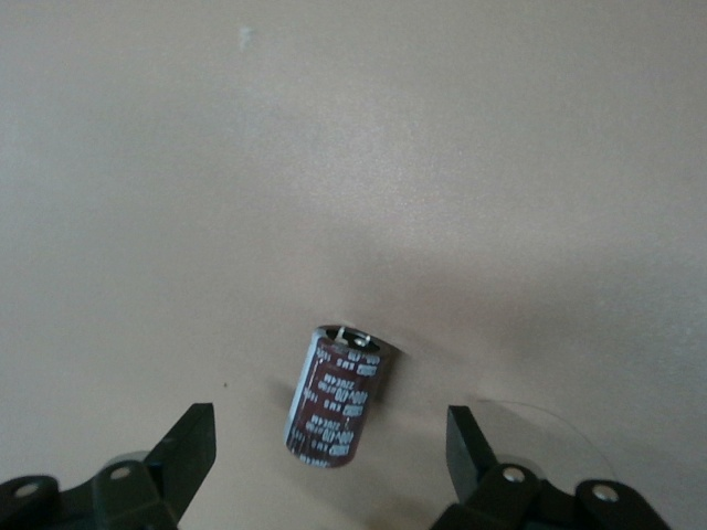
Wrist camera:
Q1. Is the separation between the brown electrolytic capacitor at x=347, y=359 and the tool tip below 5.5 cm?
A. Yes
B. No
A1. A.

